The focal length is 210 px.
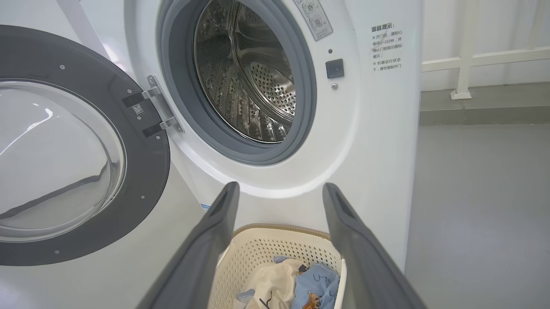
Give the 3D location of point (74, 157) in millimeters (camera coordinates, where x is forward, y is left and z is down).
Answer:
(413, 400, -26)

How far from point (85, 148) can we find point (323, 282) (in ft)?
1.837

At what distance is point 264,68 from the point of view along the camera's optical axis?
69.9 centimetres

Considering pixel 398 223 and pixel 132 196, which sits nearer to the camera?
pixel 398 223

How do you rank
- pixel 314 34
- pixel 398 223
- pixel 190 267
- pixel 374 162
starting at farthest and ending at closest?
pixel 398 223
pixel 374 162
pixel 314 34
pixel 190 267

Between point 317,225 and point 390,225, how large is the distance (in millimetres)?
150

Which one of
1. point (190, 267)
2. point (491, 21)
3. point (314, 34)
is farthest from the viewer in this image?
point (491, 21)

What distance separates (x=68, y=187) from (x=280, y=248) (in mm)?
488

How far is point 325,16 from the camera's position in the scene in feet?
0.823

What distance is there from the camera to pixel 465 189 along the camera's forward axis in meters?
0.612

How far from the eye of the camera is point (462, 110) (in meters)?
0.846

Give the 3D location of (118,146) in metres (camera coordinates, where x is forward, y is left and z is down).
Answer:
(0.450, 0.333, -0.052)

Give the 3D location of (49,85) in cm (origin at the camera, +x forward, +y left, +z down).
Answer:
(36.5, 40.6, -15.5)

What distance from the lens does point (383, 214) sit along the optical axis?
359 mm

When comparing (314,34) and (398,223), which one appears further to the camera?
(398,223)

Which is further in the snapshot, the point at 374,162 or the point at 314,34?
the point at 374,162

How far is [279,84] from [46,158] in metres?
0.611

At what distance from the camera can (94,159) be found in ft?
1.422

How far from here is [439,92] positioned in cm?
100.6

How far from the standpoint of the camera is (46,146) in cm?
38.2

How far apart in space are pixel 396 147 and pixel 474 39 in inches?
38.30

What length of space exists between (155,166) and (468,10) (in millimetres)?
1220

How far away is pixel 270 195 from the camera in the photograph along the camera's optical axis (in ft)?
1.605
